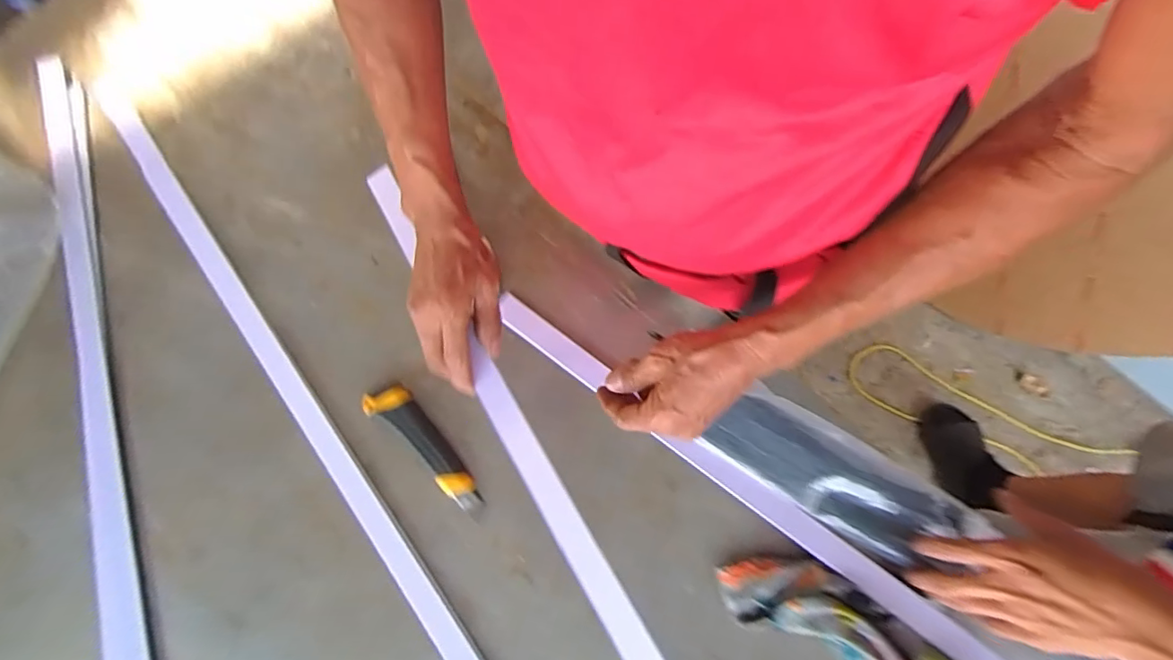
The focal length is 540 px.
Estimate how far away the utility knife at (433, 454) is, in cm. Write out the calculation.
Edge pixels: (368, 392), (481, 507)
True span across the view ≈ 16.0 cm
Span in the image = √((481 − 368)² + (507 − 392)²) = 161 px
Distance from the camera = focal length × true span ÷ span in the image = 540 × 16.0 ÷ 161 = 53.7 cm
